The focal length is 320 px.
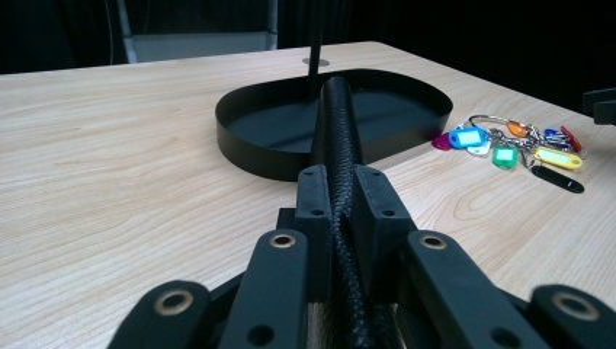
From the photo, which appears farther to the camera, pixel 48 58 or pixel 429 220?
pixel 48 58

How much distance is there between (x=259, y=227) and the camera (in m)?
0.228

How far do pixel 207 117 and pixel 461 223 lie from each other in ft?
0.917

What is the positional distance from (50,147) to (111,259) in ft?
0.519

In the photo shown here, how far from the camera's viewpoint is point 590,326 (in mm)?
50

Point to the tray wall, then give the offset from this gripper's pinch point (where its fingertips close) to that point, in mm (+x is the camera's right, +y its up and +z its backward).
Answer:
(260, 156), offset (-49, 23, -150)

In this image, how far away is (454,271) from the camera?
0.202 ft

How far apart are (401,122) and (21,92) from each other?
0.448 m

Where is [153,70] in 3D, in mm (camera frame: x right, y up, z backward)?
(-224, 151, -453)

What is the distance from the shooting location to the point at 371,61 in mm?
607

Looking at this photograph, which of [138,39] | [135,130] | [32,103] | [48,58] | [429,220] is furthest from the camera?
[138,39]

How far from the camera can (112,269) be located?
7.40 inches

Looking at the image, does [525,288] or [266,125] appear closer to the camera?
[525,288]

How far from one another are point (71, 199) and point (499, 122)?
48.7cm

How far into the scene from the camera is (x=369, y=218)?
0.080 metres

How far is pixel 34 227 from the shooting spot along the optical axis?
20.7 cm

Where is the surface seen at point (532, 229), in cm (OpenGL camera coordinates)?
(18.4, -4.4, -25.6)

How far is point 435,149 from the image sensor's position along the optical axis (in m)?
0.349
